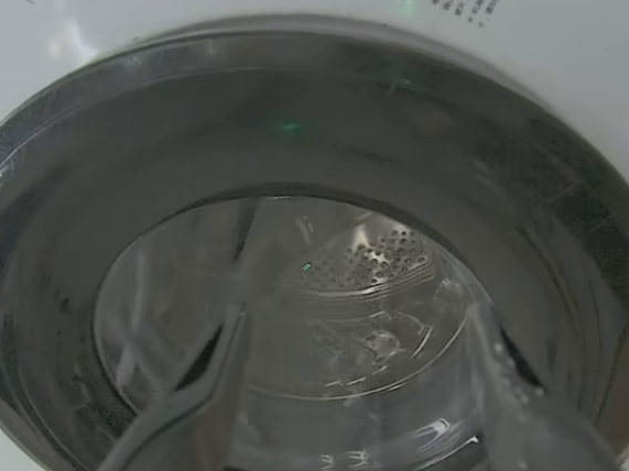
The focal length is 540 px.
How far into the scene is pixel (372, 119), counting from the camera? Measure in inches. 10.8in
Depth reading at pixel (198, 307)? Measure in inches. 17.3in
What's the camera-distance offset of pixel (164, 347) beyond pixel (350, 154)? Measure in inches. 6.2in
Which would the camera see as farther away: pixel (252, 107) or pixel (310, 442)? pixel (310, 442)
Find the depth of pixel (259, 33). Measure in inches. 10.7in
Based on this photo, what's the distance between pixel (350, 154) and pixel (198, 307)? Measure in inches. 8.3in
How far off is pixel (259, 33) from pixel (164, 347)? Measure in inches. 10.9in
